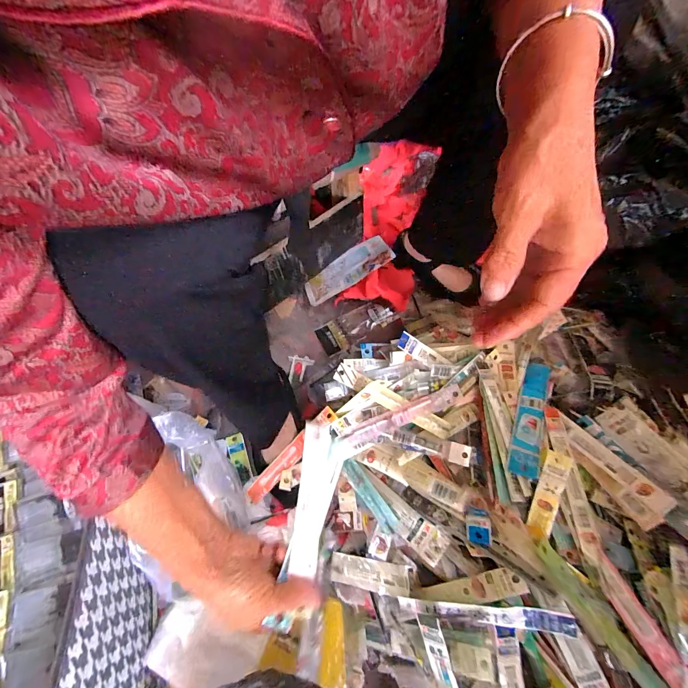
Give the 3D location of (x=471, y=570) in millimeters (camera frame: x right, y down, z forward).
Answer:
(152, 268, 386)

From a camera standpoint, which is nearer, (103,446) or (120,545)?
(103,446)

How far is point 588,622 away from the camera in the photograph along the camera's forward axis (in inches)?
13.74

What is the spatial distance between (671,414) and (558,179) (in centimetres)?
45.9

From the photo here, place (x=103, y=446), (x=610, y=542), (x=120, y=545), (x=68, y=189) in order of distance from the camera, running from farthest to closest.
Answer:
(x=610, y=542) → (x=120, y=545) → (x=103, y=446) → (x=68, y=189)

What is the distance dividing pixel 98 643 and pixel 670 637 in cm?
59.1

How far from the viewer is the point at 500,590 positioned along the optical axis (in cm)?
35.8

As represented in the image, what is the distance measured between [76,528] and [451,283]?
0.660 meters

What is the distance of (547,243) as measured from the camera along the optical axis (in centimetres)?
18.0

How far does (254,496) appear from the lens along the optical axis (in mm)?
472

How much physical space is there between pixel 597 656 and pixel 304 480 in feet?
1.161

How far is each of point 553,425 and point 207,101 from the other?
48.9 cm

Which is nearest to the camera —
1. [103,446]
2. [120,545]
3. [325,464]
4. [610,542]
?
[103,446]

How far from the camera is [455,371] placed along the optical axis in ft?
1.535

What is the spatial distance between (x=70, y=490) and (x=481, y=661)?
1.345 ft

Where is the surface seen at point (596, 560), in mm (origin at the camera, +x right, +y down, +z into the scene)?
(287, 247, 371)

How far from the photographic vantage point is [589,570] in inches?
14.57

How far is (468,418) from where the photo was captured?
466 mm

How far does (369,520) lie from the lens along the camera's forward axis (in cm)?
43.1

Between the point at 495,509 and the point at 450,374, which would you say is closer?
the point at 495,509

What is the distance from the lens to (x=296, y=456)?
0.474m

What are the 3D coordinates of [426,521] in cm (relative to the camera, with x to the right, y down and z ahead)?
(10.0, 21.6, 39.7)

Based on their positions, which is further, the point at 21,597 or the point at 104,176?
the point at 21,597
